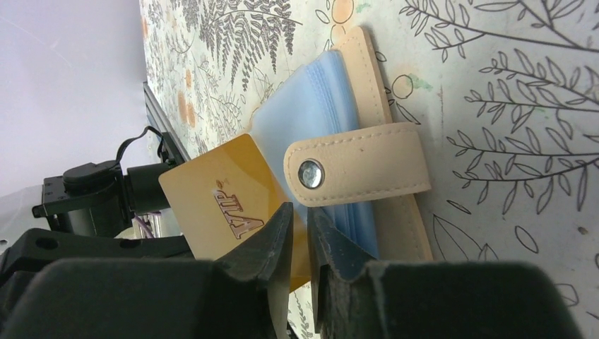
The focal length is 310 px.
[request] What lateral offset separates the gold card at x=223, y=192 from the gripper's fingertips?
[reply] 4.1 cm left to line up with the gold card at x=223, y=192.
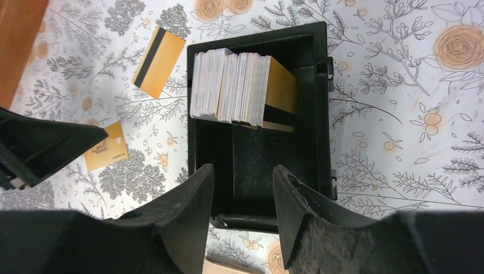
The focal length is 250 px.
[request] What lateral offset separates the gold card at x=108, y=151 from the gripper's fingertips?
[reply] 20.0 cm left to line up with the gold card at x=108, y=151.
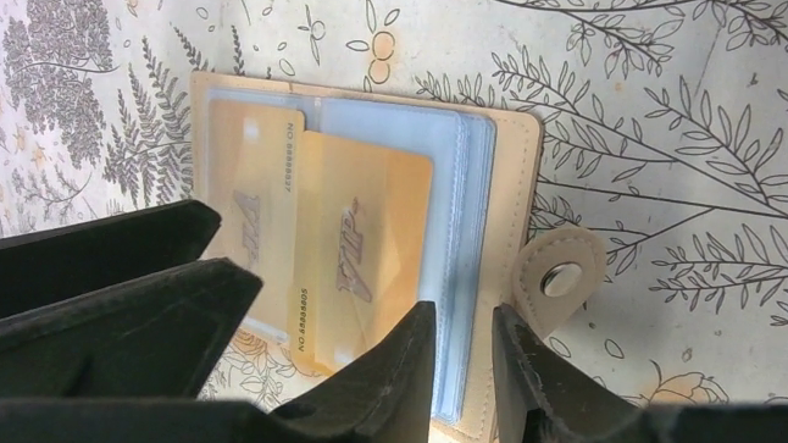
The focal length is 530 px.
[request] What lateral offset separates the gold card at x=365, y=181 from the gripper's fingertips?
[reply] 3.2 cm left to line up with the gold card at x=365, y=181.
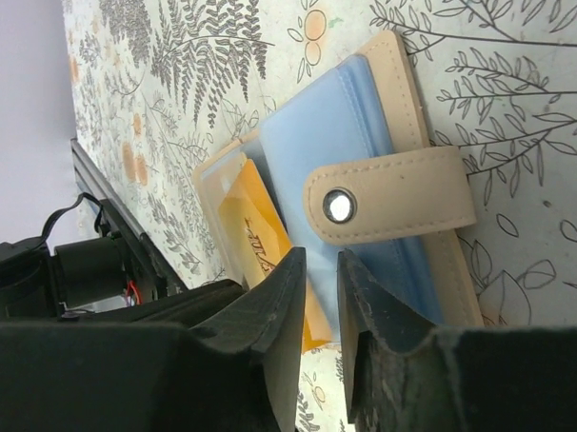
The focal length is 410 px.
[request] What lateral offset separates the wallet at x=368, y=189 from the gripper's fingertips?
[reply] 1.3 cm right to line up with the wallet at x=368, y=189.
